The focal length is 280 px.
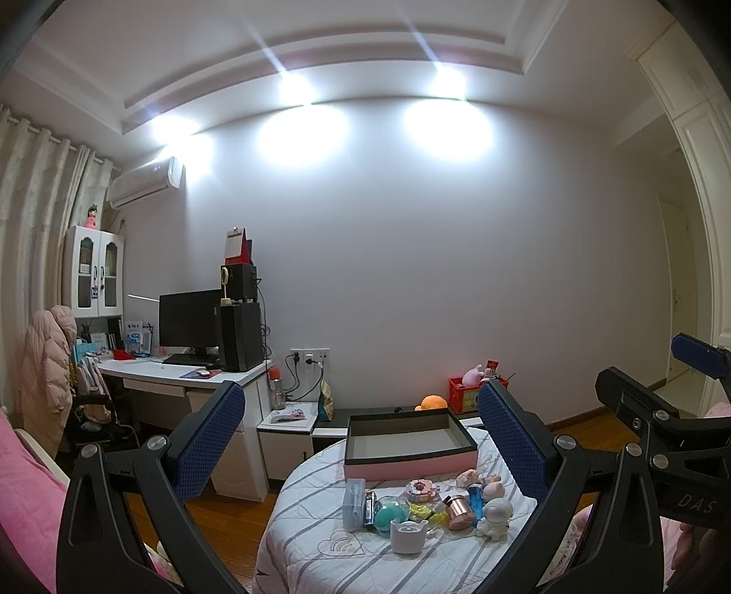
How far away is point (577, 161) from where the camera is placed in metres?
1.630

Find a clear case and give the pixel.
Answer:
[354, 497]

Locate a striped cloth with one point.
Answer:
(320,553)

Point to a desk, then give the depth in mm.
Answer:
(192, 382), 1174 mm

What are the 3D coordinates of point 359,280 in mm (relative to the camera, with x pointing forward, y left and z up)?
(1695, -1, 123)

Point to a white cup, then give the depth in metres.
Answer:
[408,536], 0.284 metres

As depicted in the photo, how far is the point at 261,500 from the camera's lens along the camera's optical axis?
1.185 meters

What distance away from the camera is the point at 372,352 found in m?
1.685

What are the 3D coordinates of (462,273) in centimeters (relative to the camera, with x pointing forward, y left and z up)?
(167.1, -64.2, 17.0)

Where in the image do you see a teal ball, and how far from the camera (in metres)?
[389, 512], 0.352 metres

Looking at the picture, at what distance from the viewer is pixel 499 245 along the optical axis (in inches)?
65.50

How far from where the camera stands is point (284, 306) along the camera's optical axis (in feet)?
5.619

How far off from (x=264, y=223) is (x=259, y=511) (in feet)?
5.691

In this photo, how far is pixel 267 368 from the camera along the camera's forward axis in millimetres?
1591

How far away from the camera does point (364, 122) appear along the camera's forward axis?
1716mm

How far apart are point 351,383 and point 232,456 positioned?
2.754ft

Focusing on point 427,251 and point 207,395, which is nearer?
point 207,395

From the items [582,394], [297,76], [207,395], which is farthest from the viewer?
[582,394]

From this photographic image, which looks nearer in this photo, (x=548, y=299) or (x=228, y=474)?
(x=228, y=474)

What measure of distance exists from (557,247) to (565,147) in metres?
0.977

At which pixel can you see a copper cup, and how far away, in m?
(459, 510), 0.329 m

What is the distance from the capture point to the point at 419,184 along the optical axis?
169.1 centimetres

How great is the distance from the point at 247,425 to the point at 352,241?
47.56 inches
